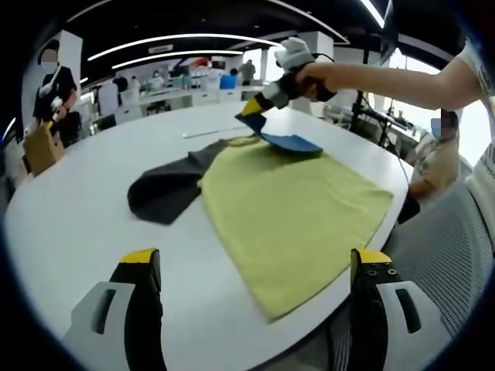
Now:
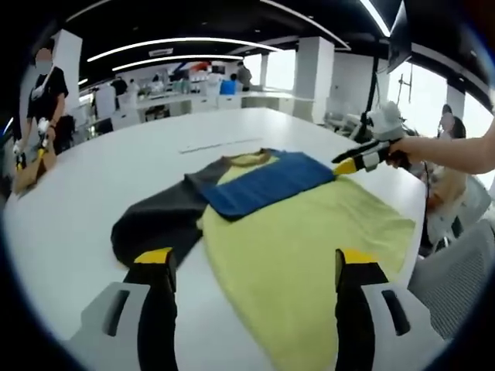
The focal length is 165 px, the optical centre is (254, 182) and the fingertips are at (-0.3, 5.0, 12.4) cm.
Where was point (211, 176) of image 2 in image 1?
[210, 153]
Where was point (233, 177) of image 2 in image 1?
[228, 154]
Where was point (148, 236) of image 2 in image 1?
[158, 195]
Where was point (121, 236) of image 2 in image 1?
[136, 194]
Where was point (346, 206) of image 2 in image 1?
[325, 176]
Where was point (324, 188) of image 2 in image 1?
[308, 162]
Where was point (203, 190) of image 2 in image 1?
[204, 162]
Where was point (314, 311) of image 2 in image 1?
[297, 258]
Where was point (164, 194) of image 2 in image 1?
[171, 164]
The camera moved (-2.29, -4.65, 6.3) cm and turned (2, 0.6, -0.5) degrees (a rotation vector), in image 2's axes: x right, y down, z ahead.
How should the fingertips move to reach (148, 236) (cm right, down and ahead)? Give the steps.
Match in image 1: (158, 195)
Lens distortion: too large to triangulate
Depth by eye ≈ 18.6 cm
Right of the camera ≈ -14.8 cm
Down from the camera ≈ 7.7 cm
Offset = (right, down, depth) − fingertips = (-14.8, 7.7, 18.6) − (-0.3, 5.0, 12.4) = (-14.5, 2.7, 6.2) cm
Between the fingers? no
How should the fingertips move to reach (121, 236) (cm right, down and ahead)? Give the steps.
Match in image 1: (136, 194)
Lens distortion: too large to triangulate
Depth by eye ≈ 15.9 cm
Right of the camera ≈ -17.9 cm
Down from the camera ≈ 7.4 cm
Offset = (right, down, depth) − fingertips = (-17.9, 7.4, 15.9) − (-0.3, 5.0, 12.4) = (-17.6, 2.4, 3.5) cm
Between the fingers? no
